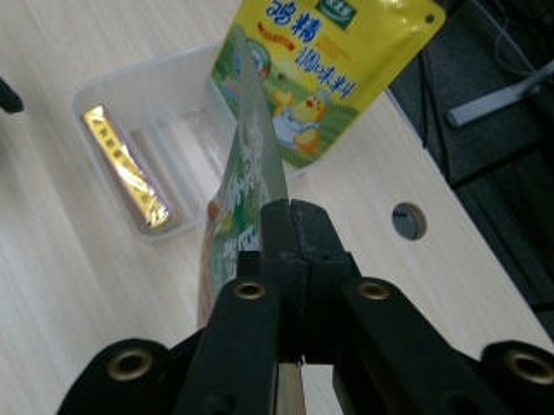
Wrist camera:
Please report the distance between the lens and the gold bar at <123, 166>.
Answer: 32.0 centimetres
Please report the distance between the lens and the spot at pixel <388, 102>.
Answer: 52.3 centimetres
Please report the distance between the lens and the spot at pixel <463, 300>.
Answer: 45.9 centimetres
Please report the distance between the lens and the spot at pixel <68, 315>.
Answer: 33.3 centimetres
